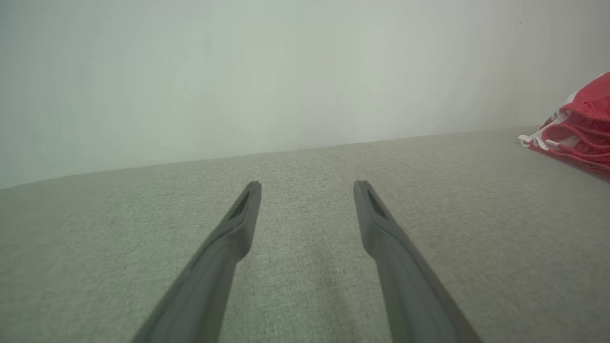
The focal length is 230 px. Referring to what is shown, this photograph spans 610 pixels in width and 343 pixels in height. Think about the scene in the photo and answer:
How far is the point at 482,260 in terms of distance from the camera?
0.496 ft

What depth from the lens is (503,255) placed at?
0.15m

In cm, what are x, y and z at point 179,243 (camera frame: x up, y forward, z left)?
(-4.5, 16.5, 9.2)

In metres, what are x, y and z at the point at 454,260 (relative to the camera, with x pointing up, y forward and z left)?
(-0.053, 0.151, -0.100)

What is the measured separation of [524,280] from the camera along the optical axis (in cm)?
13.8

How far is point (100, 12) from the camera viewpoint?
0.32 meters

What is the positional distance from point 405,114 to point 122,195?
0.54m

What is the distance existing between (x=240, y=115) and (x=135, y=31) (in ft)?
0.67

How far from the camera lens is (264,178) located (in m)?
0.24

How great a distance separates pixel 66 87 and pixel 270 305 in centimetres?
48.9

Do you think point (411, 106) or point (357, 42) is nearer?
point (357, 42)

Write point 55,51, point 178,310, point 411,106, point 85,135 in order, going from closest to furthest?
1. point 178,310
2. point 55,51
3. point 85,135
4. point 411,106

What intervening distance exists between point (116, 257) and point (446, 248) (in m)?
0.23

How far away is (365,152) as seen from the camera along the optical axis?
313 millimetres

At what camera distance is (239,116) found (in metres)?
0.44

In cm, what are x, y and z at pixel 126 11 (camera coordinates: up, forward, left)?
(25.8, 32.8, 27.3)

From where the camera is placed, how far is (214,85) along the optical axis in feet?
1.34

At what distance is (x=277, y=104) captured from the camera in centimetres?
45.0

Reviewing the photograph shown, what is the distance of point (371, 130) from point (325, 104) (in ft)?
0.43

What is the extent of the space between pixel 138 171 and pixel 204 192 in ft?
0.38

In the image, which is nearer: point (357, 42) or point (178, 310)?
point (178, 310)

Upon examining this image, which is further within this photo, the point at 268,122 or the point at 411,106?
the point at 411,106

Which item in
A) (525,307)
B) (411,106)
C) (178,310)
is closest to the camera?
(178,310)
